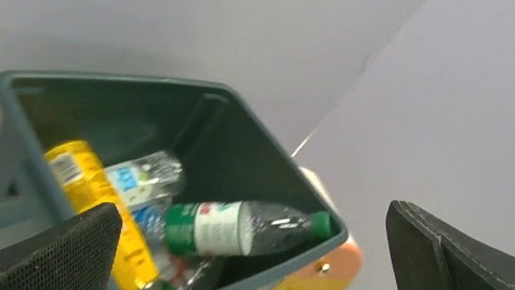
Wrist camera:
Input: At which pixel can you see the bin, and how far away, in mm?
Output: (28, 169), 362 mm
